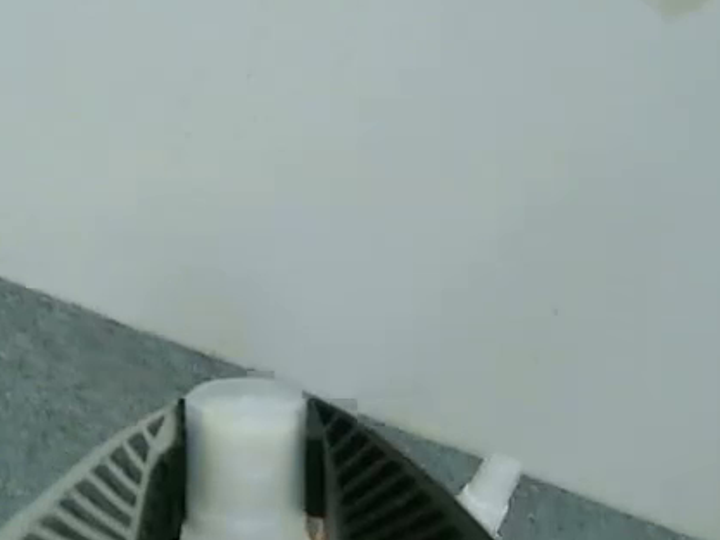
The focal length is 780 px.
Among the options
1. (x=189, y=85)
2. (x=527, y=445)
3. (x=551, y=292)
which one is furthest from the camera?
(x=527, y=445)

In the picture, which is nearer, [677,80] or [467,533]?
[467,533]

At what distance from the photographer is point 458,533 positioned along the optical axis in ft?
0.313

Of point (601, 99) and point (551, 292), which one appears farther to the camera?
point (551, 292)

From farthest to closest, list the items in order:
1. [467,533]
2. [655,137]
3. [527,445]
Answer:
[527,445] → [655,137] → [467,533]

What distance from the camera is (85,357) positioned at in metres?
0.470

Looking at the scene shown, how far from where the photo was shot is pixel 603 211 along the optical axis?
514 millimetres

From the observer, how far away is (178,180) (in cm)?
47.1

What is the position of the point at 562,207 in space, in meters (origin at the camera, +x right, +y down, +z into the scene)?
(0.127, -0.039, 0.510)

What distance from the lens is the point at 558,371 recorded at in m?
0.585

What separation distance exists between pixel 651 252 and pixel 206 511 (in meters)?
0.466

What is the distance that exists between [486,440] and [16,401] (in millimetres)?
357

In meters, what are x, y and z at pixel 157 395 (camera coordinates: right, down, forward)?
(-0.127, 0.079, 0.478)

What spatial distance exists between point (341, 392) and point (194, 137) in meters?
0.222

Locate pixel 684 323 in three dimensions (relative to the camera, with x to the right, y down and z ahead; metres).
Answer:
(0.228, 0.039, 0.570)

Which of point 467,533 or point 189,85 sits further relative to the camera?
point 189,85

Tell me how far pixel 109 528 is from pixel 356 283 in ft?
1.420

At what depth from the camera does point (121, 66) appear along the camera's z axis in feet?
1.417

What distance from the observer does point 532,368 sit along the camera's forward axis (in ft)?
1.905

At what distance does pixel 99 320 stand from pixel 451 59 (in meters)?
0.275

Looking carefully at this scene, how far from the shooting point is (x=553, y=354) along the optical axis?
57.6 centimetres

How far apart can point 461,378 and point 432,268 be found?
4.00 inches

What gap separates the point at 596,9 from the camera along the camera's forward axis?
1.459 feet
